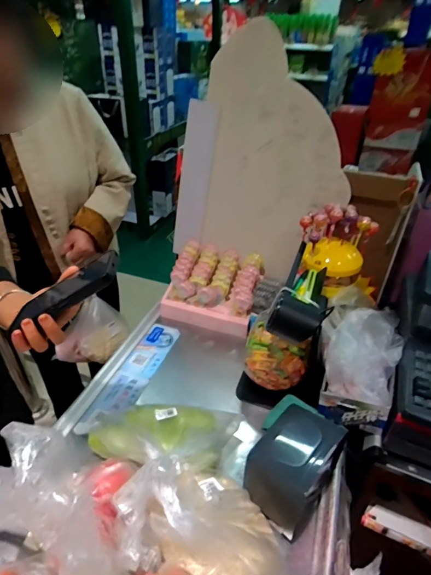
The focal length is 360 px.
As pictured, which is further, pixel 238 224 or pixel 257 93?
pixel 238 224

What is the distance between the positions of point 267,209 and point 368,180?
25.2 cm

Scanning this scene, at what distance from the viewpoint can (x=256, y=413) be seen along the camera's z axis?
2.468 ft

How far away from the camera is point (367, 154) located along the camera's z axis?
232.9cm

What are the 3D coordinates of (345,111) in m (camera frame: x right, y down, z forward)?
(0.816, -1.100, 2.261)

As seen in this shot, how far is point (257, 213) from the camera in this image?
0.966 meters

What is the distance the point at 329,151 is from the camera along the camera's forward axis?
2.635ft

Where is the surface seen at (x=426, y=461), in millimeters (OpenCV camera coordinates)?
(369, 304, 633)

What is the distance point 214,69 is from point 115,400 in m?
0.761

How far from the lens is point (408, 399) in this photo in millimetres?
608

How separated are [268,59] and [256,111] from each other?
0.107 meters

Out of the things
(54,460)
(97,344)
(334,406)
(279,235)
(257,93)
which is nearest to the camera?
(54,460)

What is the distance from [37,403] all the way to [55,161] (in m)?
1.162

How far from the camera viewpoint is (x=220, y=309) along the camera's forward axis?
92.9cm

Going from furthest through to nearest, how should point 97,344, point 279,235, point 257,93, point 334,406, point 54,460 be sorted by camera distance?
point 97,344, point 279,235, point 257,93, point 334,406, point 54,460

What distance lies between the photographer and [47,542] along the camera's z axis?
0.945ft

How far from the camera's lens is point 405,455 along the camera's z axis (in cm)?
64.7

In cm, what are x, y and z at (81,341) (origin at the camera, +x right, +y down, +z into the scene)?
(-39.0, 15.7, 105.4)

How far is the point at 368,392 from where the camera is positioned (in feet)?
2.307

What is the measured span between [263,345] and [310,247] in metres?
0.230

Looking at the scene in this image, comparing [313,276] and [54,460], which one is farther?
[313,276]

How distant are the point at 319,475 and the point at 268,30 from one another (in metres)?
0.855
